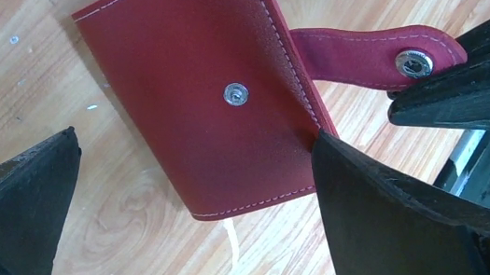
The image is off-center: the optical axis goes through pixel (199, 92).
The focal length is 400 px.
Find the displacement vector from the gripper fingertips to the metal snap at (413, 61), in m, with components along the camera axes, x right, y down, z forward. 0.059, -0.026, -0.042
